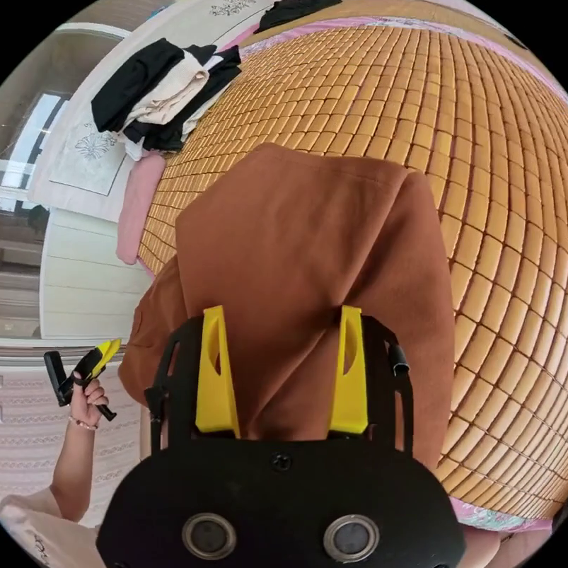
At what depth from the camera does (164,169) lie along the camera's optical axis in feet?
1.456

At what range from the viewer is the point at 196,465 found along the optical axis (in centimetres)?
3.6

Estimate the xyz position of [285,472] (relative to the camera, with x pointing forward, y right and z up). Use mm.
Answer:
(36, 1, -48)

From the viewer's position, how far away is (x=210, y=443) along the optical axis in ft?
0.139

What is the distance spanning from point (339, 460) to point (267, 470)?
2.0 cm

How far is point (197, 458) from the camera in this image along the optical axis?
38 millimetres

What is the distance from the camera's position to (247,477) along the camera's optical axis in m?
0.035

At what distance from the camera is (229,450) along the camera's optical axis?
41 mm

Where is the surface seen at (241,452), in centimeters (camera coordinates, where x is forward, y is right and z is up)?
(4.1, -1.1, -4.6)

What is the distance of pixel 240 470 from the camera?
0.036 meters

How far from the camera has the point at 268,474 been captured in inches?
1.41

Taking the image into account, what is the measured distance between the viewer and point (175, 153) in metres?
0.420

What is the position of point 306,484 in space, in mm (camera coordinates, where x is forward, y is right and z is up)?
(34, 6, -50)
